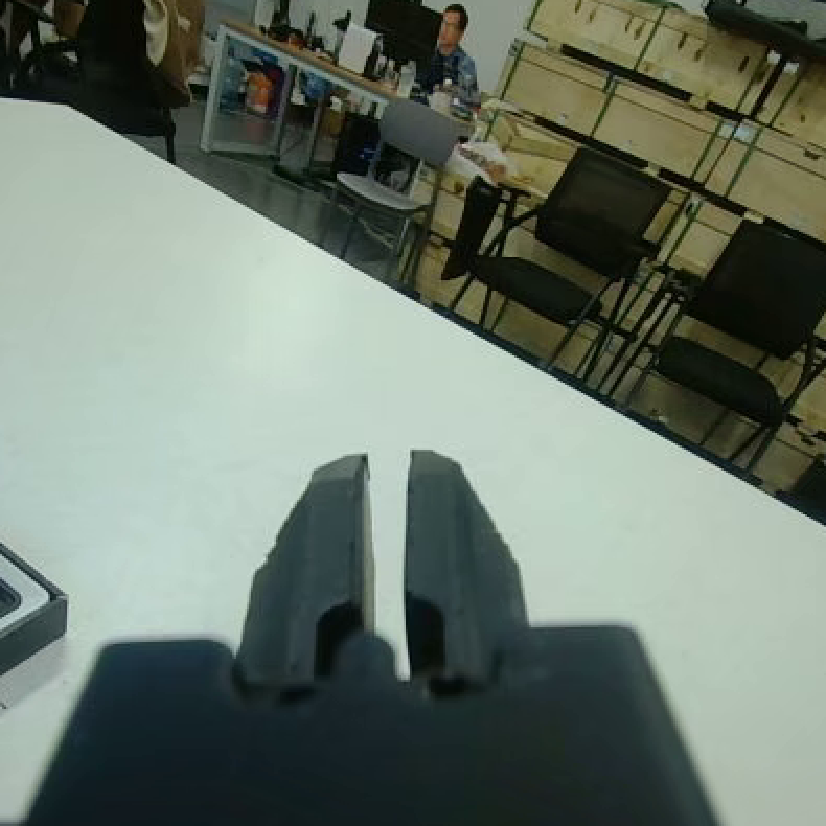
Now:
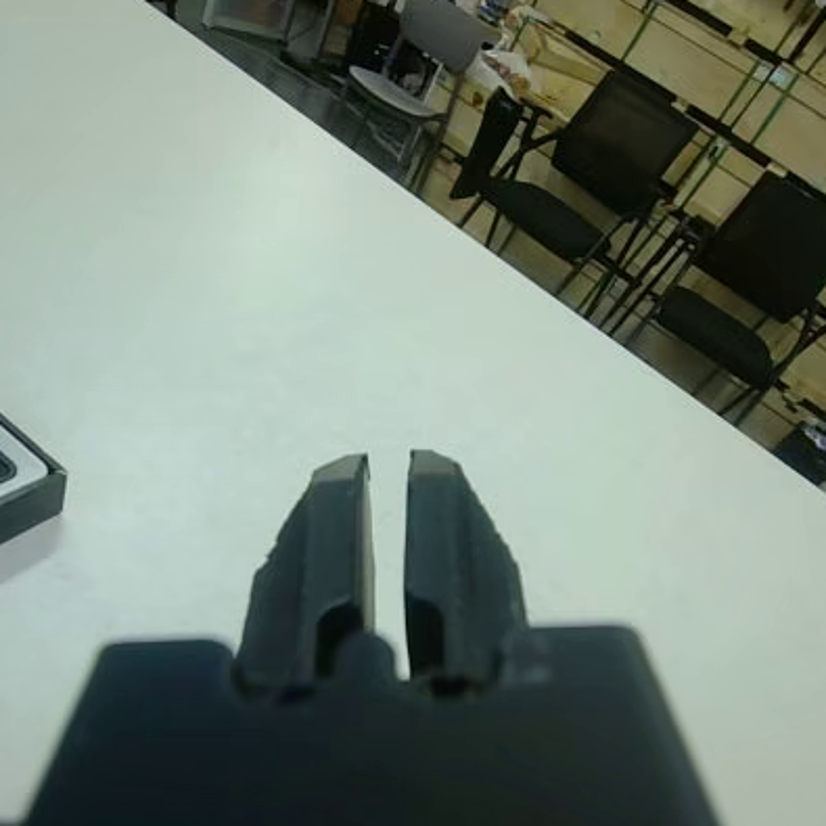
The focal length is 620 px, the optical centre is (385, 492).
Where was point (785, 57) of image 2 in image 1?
[746, 114]
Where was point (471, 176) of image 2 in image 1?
[460, 257]
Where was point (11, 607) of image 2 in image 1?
[18, 731]
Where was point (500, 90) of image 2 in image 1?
[478, 178]
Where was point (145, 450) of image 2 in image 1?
[144, 565]
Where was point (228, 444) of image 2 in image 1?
[223, 550]
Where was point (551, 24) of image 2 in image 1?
[520, 112]
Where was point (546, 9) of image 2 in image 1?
[514, 100]
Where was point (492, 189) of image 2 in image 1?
[481, 266]
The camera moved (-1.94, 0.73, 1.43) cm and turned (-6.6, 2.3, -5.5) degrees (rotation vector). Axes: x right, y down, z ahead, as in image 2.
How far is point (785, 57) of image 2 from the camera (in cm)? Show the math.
In image 1: (746, 114)
Lens distortion: small
Corrected for the turn = (746, 114) rotated by (6.6, -2.3, 5.5) degrees = (779, 58)
Disparity in x = 779 - 785 = -6 px, too small to triangulate
Depth by eye ≈ 207.7 cm
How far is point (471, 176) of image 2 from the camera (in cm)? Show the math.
In image 1: (460, 257)
Lens distortion: small
Corrected for the turn = (460, 257) rotated by (6.6, -2.3, 5.5) degrees = (465, 180)
Disparity in x = 465 - 471 = -6 px, too small to triangulate
Depth by eye ≈ 216.2 cm
